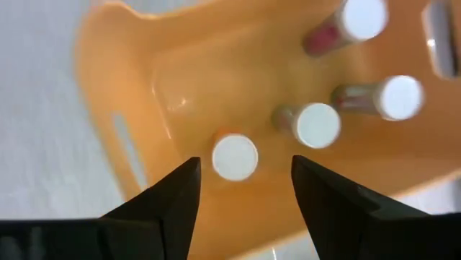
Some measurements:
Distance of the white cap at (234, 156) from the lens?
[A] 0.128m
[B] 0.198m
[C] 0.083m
A
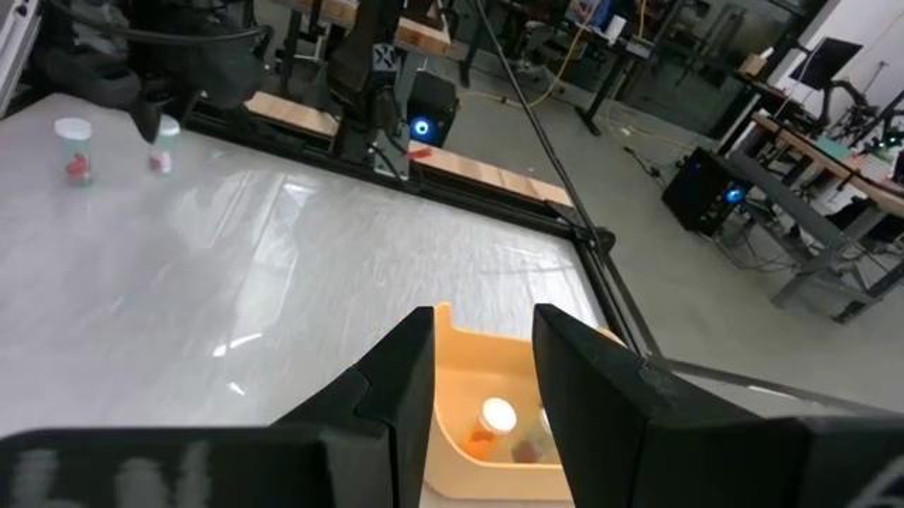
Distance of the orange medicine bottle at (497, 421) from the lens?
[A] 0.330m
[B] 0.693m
A
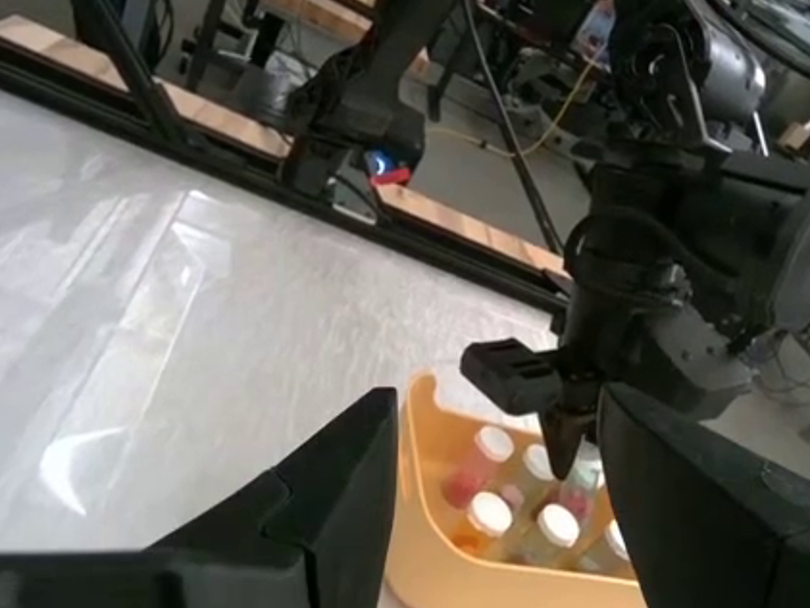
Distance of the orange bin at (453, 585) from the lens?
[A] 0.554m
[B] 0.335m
B
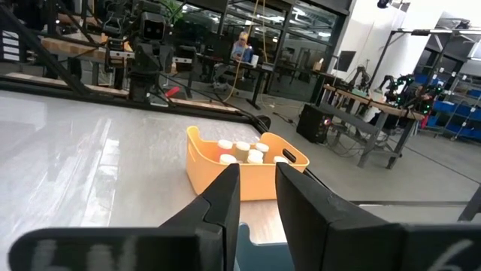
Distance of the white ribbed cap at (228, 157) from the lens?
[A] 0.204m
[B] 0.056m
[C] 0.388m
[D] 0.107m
C
